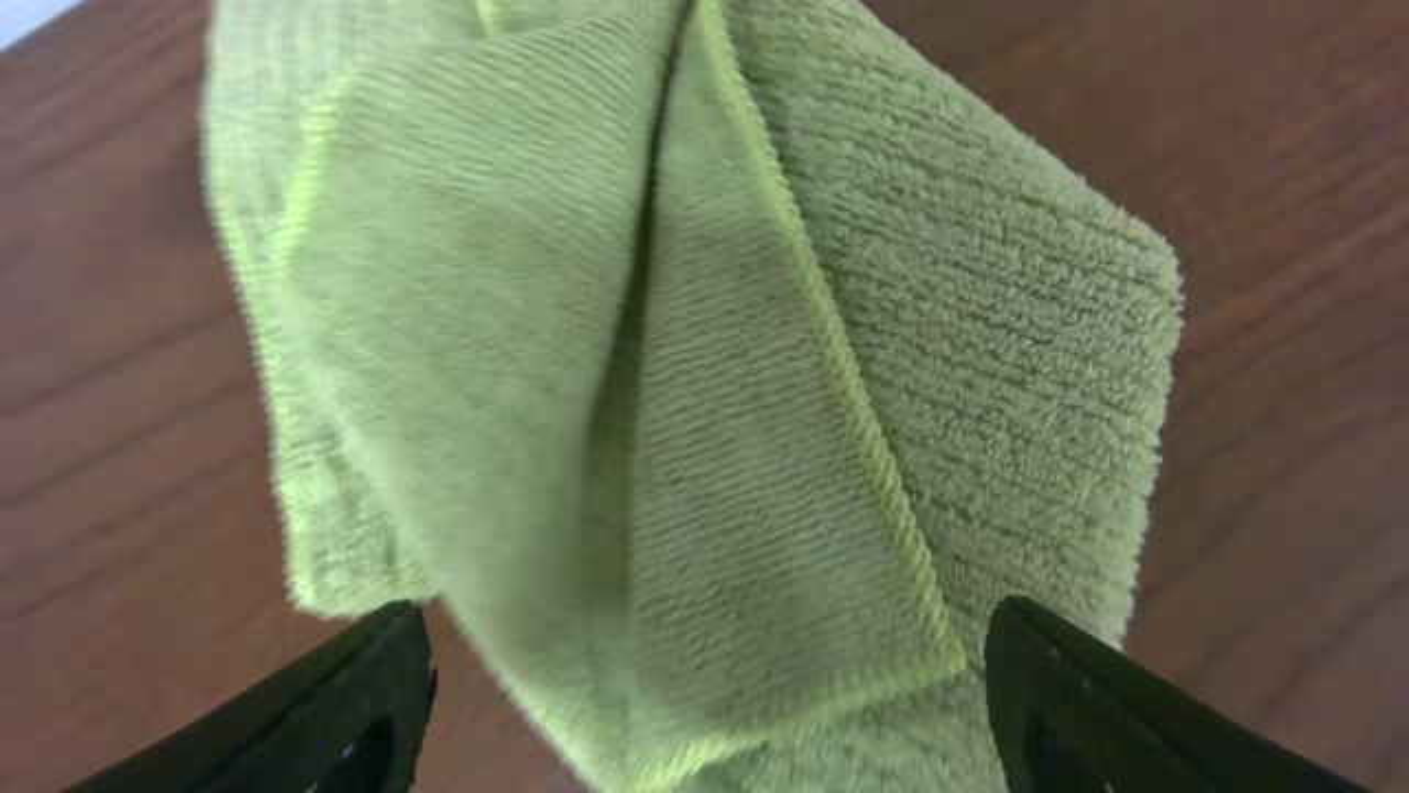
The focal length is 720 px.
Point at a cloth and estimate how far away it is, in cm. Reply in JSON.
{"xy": [712, 329], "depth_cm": 12.8}
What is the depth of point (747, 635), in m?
0.118
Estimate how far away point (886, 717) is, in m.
0.115
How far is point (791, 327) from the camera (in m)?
0.125
